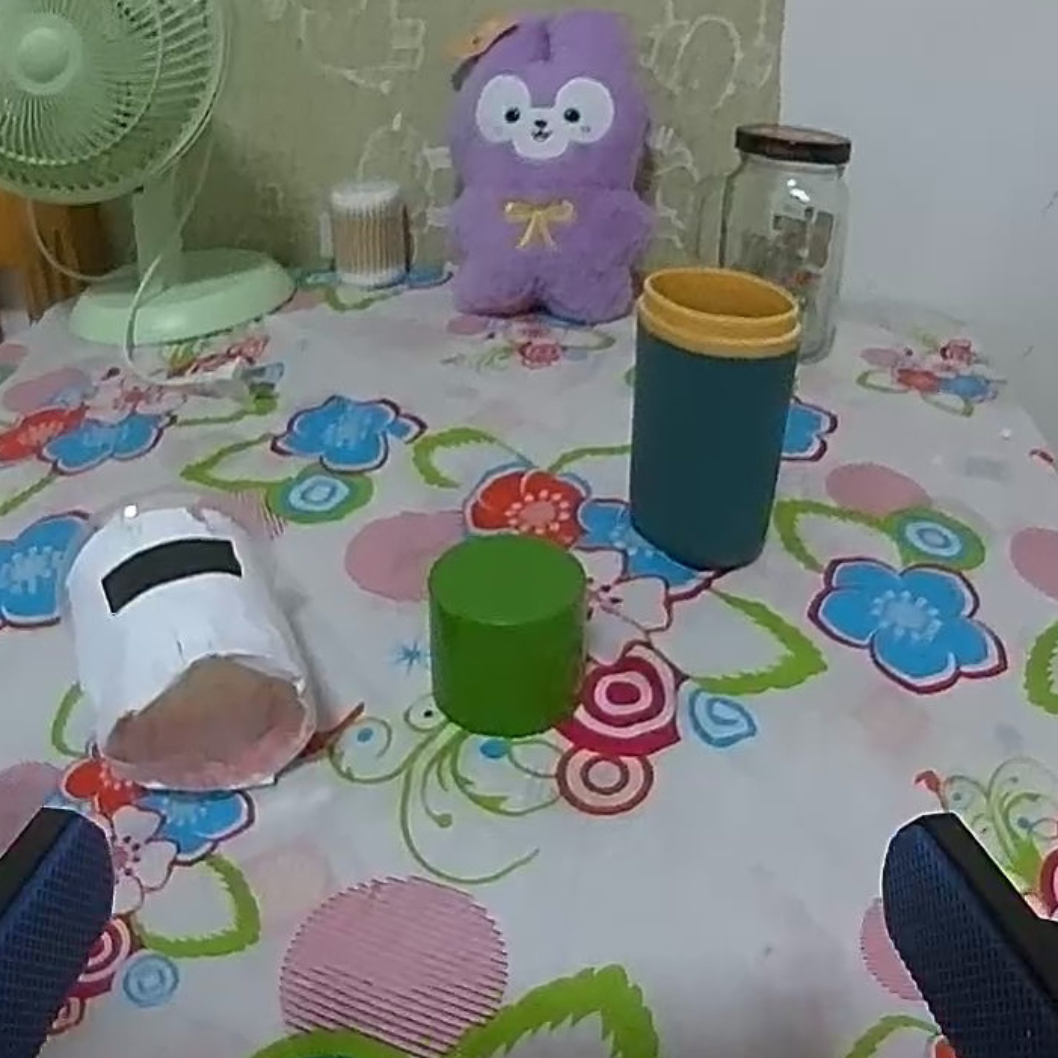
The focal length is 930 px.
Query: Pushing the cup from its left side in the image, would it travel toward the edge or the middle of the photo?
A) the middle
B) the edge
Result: B) the edge
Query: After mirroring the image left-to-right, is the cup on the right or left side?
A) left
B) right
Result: A) left
